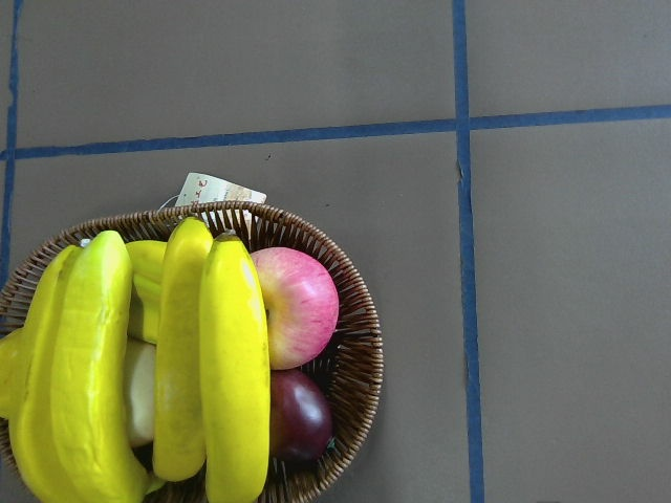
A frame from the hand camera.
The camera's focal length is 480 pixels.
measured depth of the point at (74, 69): 43.7 cm
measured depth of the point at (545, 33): 38.1 cm
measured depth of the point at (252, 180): 40.5 cm
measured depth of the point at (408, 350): 37.6 cm
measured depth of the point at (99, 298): 30.2 cm
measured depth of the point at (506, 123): 38.0 cm
